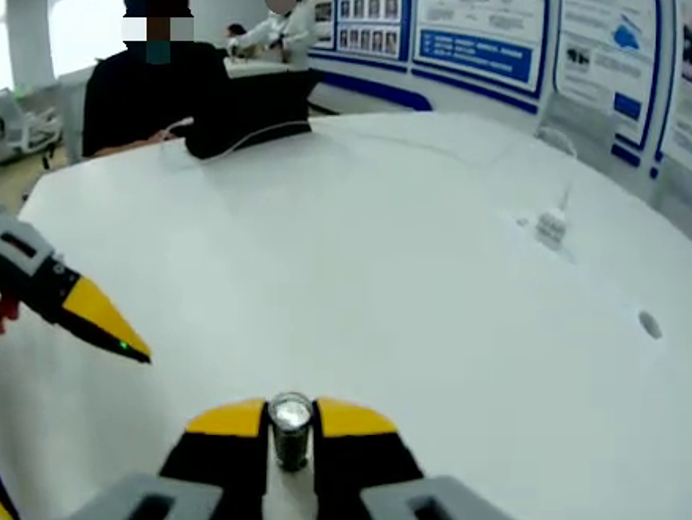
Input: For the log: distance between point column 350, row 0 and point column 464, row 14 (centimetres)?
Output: approximately 145 cm
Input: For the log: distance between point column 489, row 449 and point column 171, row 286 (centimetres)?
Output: approximately 25 cm
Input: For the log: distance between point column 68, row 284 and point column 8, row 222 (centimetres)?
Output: approximately 6 cm
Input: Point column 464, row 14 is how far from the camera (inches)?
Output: approximately 72 in
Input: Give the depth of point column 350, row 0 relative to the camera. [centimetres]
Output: approximately 265 cm
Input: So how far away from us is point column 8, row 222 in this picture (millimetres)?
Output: approximately 102 mm
